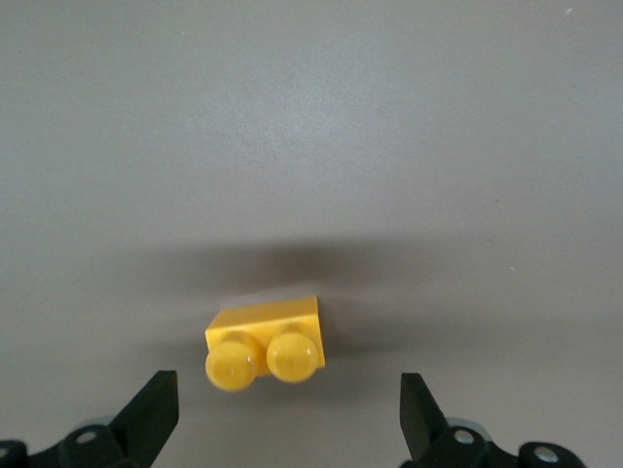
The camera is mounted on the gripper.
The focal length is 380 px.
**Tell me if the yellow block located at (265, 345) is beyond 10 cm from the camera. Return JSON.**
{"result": true}

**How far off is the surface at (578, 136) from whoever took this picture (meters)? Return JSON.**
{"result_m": 0.231}

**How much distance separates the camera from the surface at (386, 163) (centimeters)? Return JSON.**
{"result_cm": 23.0}

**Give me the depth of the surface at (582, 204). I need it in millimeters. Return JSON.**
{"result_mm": 237}

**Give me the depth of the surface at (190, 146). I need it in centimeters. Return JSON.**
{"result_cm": 22.6}

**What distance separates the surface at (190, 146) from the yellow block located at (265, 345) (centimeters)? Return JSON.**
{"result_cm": 12.5}

